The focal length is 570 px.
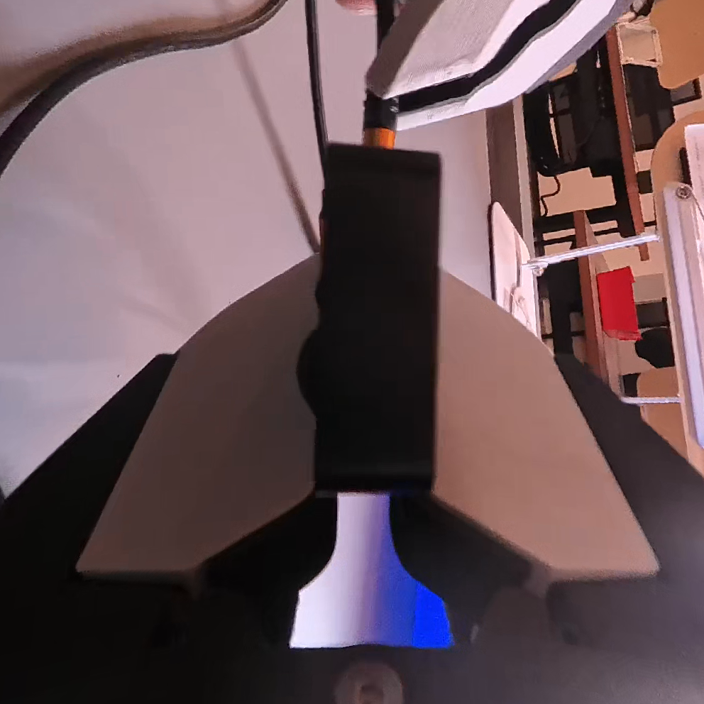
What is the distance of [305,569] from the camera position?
0.08 m

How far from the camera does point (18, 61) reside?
5.23 inches

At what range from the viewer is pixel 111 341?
0.15 meters

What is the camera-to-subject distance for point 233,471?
0.253 ft

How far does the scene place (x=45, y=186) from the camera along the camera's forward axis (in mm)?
138

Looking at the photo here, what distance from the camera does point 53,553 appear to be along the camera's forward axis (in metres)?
0.07

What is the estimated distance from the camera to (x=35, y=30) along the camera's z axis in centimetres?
13.7

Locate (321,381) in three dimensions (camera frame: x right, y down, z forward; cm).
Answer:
(-0.3, 0.2, 5.4)

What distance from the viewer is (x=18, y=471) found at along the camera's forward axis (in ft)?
0.43

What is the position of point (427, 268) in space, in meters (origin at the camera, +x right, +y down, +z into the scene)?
(0.007, -0.008, 0.054)

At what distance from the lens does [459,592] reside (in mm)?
76
